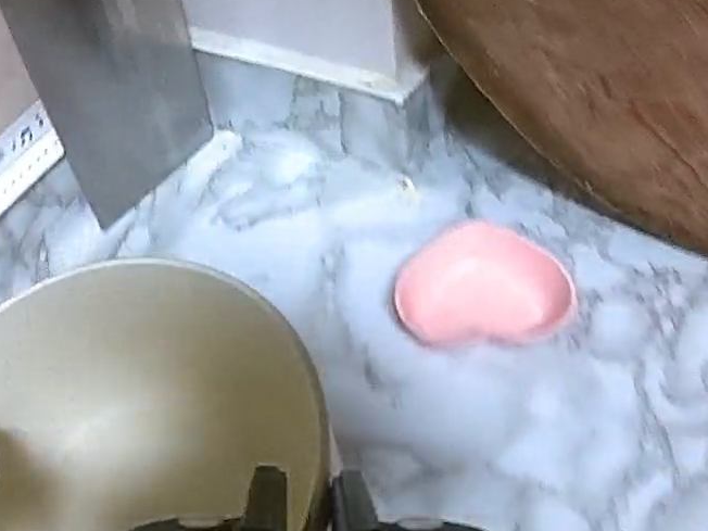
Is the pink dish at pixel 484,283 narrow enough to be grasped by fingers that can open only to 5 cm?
no
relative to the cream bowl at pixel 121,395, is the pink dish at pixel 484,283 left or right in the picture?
right
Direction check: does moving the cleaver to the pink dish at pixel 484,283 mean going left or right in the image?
right
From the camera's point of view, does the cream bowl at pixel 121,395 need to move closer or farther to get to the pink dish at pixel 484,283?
farther
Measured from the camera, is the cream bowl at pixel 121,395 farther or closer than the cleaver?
closer
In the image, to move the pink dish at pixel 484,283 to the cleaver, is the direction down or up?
up
